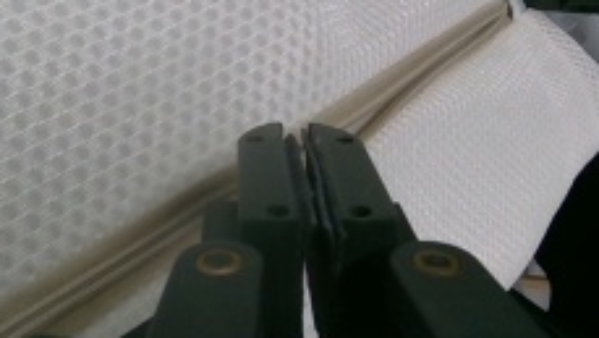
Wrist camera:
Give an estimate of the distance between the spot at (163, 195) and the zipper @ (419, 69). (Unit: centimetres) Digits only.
13.4

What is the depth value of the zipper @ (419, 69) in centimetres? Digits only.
21.7

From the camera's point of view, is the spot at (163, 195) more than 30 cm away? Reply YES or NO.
NO

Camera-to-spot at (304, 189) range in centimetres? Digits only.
9.5

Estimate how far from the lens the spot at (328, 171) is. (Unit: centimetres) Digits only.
9.2

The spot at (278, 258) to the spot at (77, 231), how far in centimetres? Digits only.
3.8

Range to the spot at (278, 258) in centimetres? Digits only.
8.1

